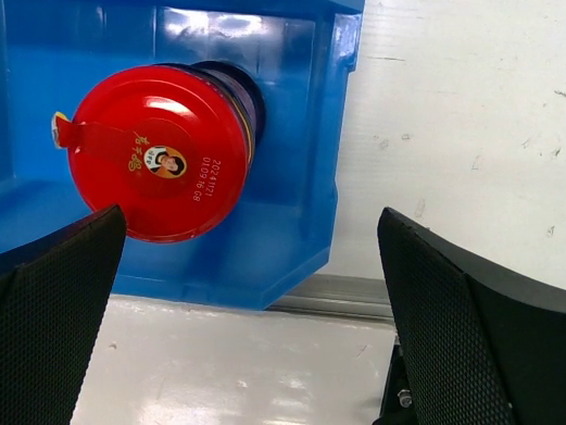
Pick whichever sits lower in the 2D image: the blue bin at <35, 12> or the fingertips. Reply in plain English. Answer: In the 2D image, the fingertips appear lower than the blue bin at <35, 12>.
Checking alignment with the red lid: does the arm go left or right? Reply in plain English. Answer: I'm going with left.
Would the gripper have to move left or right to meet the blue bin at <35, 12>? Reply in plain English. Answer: Going by the photo, left.
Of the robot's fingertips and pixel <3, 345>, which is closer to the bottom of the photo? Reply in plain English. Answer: Pixel <3, 345> is closer to the bottom edge than the robot's fingertips.
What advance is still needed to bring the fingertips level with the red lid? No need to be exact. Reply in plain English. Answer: Looks like 2 centimetres.
